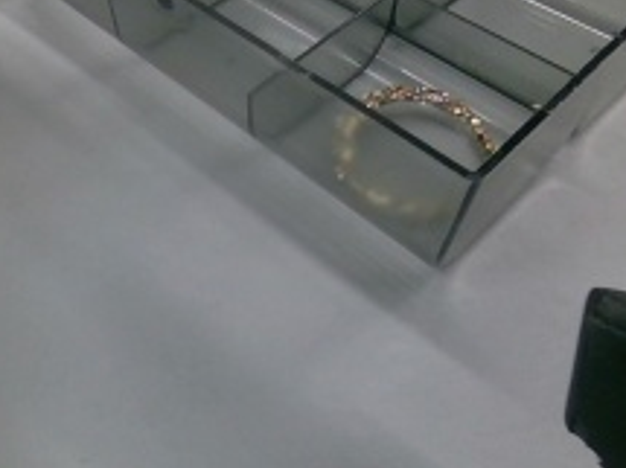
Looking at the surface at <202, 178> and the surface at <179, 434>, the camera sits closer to the surface at <179, 434>.
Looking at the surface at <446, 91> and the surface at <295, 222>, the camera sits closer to the surface at <295, 222>.
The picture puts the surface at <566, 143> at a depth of 0.192 m.
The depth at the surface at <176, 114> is 0.192 m.
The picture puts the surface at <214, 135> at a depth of 0.188 m.
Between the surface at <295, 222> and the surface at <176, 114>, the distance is 0.054 m.
